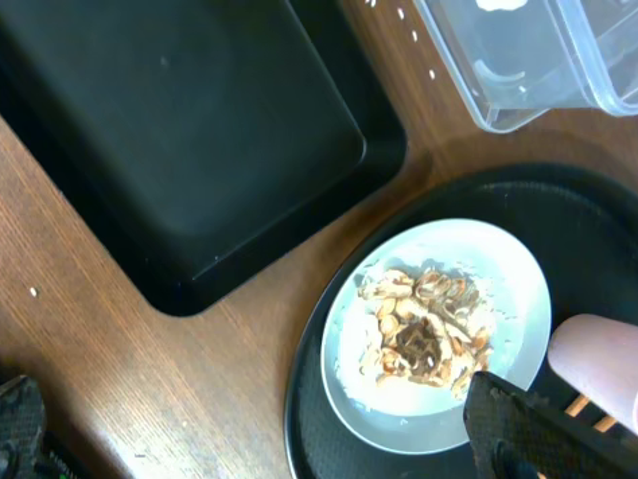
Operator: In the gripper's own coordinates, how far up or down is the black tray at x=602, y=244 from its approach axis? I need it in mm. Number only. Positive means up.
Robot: -85
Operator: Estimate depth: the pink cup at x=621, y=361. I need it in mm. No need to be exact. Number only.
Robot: 303
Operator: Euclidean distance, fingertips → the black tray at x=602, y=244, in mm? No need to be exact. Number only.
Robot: 387
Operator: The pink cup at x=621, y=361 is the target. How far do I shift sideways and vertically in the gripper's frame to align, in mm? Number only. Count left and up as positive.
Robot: -255, -135
